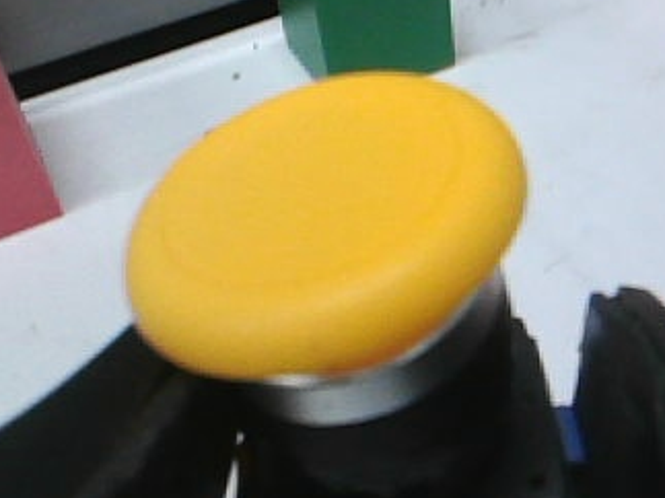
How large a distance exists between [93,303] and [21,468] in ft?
0.734

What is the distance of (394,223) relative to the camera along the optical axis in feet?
0.295

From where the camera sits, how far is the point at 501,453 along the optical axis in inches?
4.23

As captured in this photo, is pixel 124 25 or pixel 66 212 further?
pixel 124 25

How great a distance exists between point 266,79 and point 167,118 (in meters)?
0.038

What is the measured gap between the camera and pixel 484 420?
10.2 cm

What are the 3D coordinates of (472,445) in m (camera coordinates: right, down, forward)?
(0.014, 0.019, 0.102)

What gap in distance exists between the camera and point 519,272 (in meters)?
0.284

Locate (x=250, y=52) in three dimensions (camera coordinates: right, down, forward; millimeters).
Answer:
(-31, -74, 379)

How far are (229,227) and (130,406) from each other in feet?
0.057

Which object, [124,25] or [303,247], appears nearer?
[303,247]

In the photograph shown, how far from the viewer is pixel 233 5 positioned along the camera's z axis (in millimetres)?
386

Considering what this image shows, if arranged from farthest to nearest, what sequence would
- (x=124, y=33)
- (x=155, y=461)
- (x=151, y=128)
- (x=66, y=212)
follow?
(x=124, y=33) → (x=151, y=128) → (x=66, y=212) → (x=155, y=461)

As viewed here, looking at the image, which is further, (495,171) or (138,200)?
(138,200)

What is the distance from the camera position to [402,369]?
9.1cm

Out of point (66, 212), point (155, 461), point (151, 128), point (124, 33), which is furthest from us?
point (124, 33)

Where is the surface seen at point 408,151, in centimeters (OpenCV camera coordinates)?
(0.7, -0.9, 9.6)

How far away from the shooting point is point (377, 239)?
0.292 ft

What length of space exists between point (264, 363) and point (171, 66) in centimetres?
30.8

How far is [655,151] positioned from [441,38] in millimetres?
85

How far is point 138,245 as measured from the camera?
0.097 m

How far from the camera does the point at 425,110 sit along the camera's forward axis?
100 millimetres
